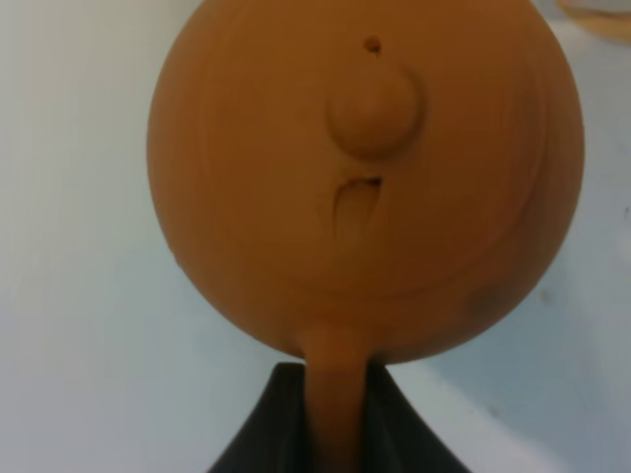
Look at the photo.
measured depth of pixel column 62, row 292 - 28.5 cm
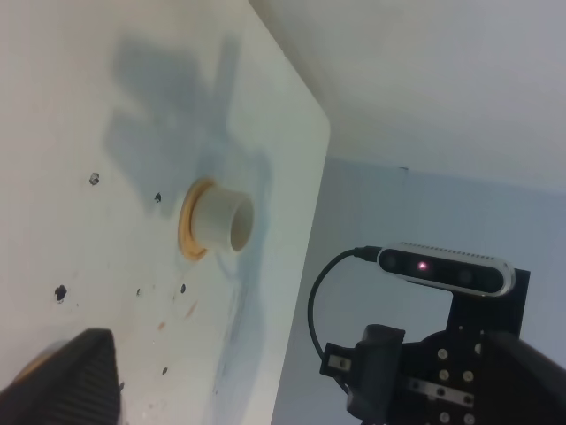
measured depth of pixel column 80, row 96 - 29.3 cm
